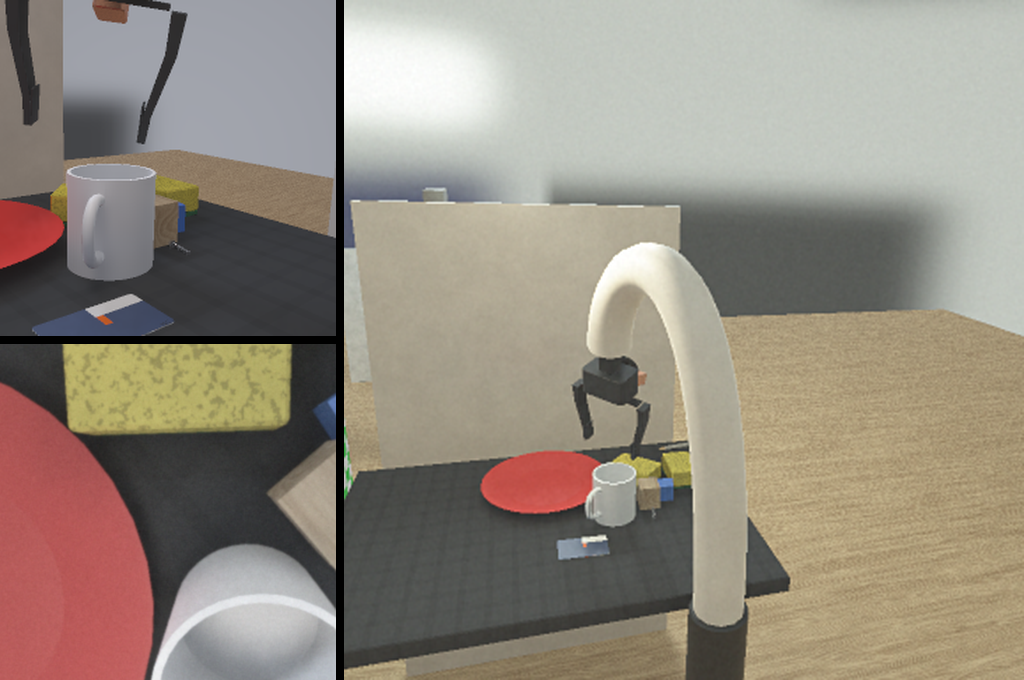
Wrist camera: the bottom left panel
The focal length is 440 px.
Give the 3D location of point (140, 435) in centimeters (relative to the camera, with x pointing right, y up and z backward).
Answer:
(-1.4, 4.0, -23.5)

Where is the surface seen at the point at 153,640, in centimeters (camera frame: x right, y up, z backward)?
(-0.8, -7.3, -24.8)

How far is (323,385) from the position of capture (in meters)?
0.221

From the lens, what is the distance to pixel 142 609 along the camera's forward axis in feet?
0.738

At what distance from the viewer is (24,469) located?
23.3cm

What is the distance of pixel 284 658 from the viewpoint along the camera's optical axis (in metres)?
0.236

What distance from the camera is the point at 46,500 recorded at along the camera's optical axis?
0.772 feet

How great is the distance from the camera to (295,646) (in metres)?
0.234

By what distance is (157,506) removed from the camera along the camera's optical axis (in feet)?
0.781

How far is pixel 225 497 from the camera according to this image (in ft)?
0.765

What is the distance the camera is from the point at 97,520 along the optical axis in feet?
0.743

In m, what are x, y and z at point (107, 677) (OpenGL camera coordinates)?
(-0.033, -0.091, -0.237)
